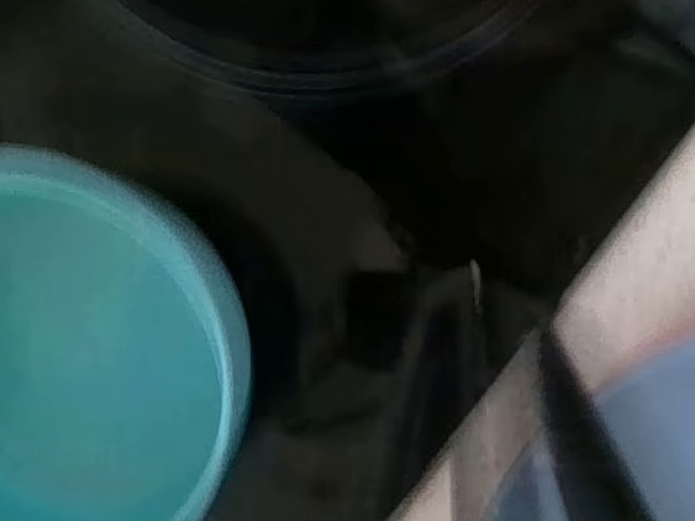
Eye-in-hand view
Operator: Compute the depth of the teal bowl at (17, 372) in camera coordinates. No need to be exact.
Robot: It's 26 centimetres away.
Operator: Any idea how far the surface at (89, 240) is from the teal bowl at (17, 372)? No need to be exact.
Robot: approx 5 centimetres
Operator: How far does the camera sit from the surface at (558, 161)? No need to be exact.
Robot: The camera is 26 centimetres from the surface at (558, 161).
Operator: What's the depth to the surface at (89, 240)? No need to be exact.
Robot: 26 centimetres, roughly.
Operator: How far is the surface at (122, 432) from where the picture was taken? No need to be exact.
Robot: The surface at (122, 432) sits about 26 centimetres away.
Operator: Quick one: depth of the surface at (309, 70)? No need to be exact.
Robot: 26 centimetres, roughly.
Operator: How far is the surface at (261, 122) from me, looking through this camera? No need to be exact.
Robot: 26 centimetres.
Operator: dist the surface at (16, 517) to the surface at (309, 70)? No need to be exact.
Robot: It's about 17 centimetres.
